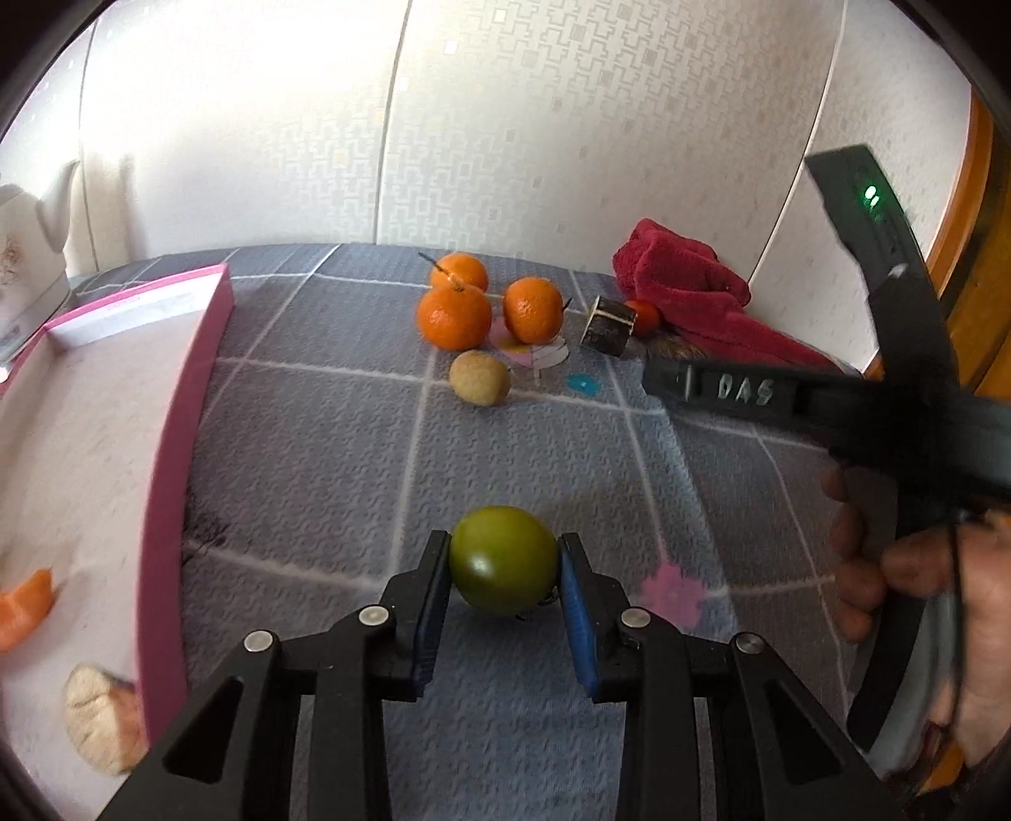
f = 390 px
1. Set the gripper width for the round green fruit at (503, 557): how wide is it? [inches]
1.2 inches
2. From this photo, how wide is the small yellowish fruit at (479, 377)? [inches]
1.1 inches
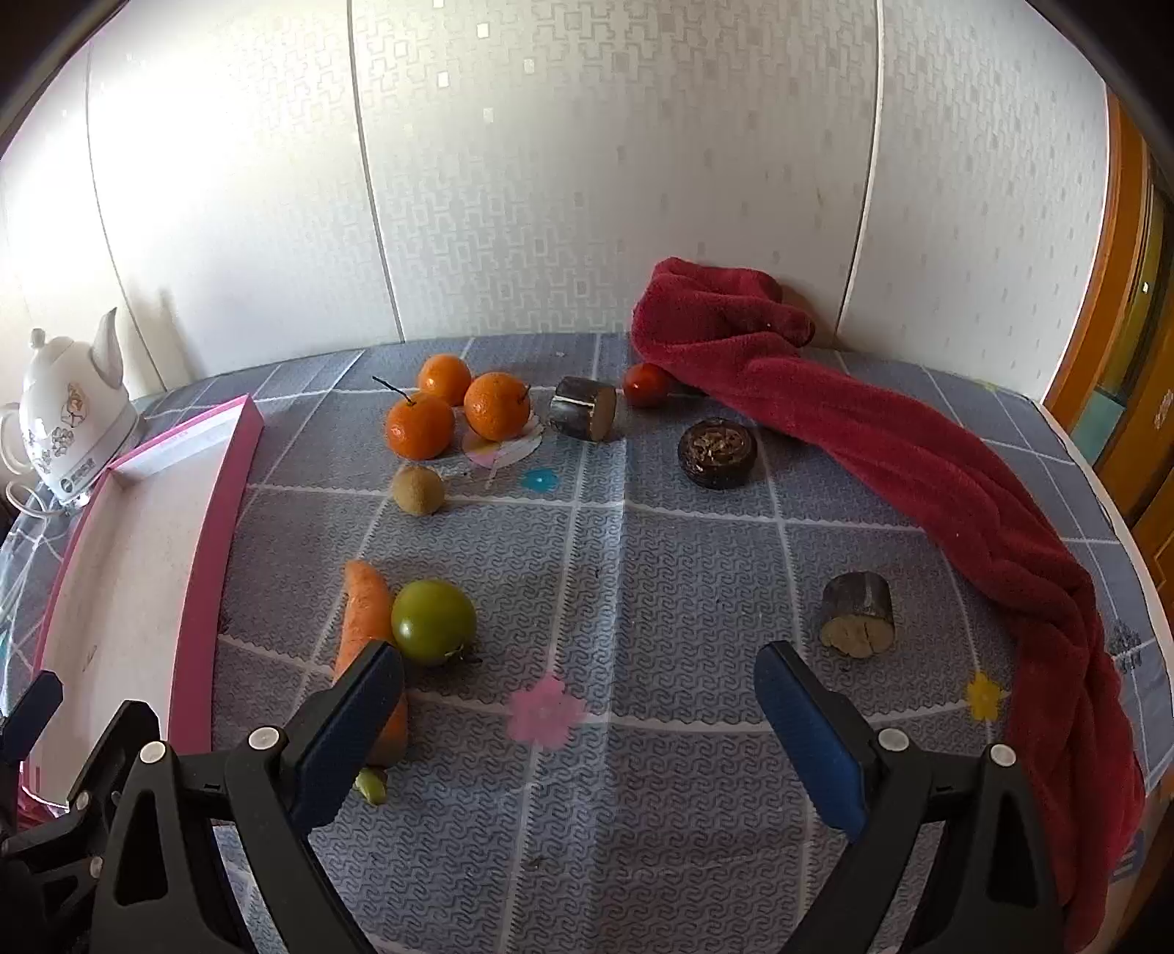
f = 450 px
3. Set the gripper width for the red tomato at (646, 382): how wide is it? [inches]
1.1 inches
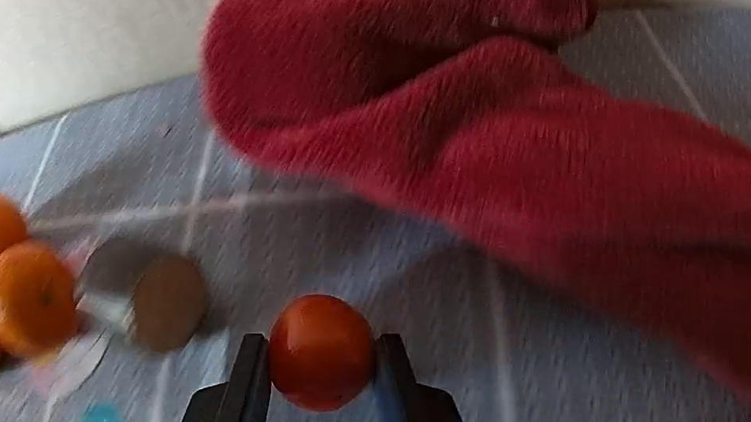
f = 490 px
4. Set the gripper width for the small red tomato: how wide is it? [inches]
1.0 inches
